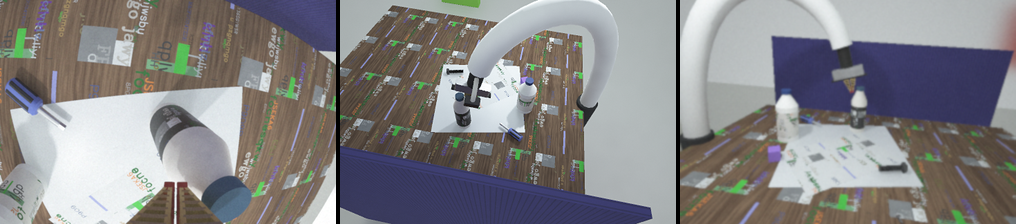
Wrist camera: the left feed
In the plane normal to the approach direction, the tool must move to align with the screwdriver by 7.2 in to the left and 1.8 in up.
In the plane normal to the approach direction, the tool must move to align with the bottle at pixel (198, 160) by 0.6 in to the right and 0.6 in up.
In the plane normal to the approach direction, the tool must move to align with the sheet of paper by 3.7 in to the left and 5.0 in down.
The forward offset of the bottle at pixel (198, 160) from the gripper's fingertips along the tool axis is 0.6 in.
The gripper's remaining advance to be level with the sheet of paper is 5.1 in.
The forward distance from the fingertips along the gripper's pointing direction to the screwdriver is 3.1 in.
